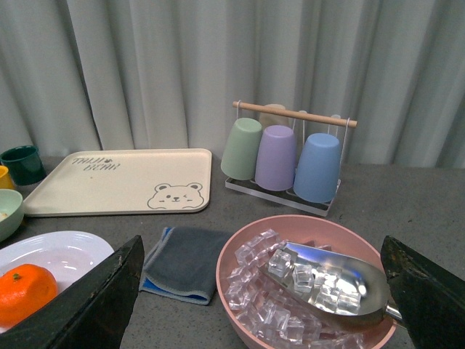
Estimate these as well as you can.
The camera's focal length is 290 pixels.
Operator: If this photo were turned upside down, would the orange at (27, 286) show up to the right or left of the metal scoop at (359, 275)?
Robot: Right.
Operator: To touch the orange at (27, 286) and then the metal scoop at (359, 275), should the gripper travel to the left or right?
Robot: Right.
